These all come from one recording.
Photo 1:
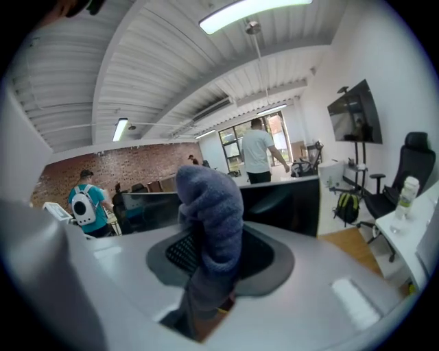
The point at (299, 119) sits 3.2 m from the camera.
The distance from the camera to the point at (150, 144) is 3.5 m.
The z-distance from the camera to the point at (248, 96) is 2.8 m.
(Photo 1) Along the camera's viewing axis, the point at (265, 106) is 3.9 m out.
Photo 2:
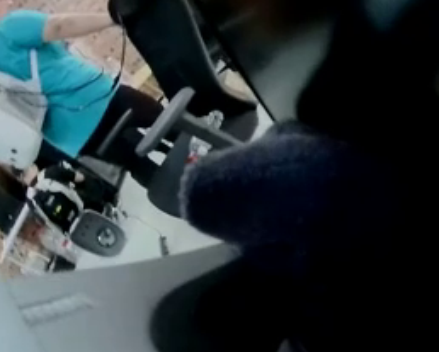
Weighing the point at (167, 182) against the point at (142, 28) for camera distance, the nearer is the point at (142, 28).
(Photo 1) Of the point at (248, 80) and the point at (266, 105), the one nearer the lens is the point at (248, 80).
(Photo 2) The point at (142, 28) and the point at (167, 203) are 0.7 m apart.
